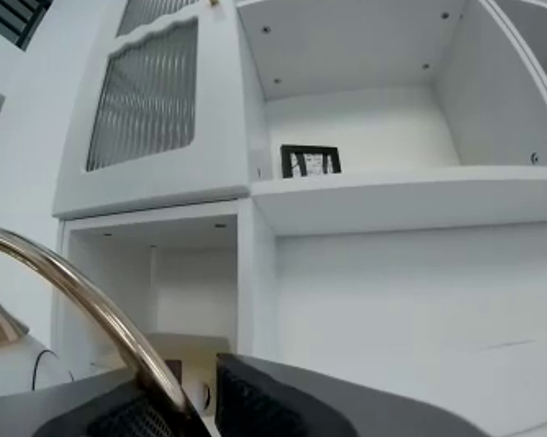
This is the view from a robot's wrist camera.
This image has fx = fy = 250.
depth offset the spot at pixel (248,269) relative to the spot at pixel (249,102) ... -7.4cm.
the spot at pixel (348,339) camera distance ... 42.1cm.
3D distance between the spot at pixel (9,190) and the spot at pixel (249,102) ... 118.8cm.
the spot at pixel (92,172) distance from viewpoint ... 27.5cm.
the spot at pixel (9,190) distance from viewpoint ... 69.7cm.
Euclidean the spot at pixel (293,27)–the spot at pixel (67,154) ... 42.7cm.
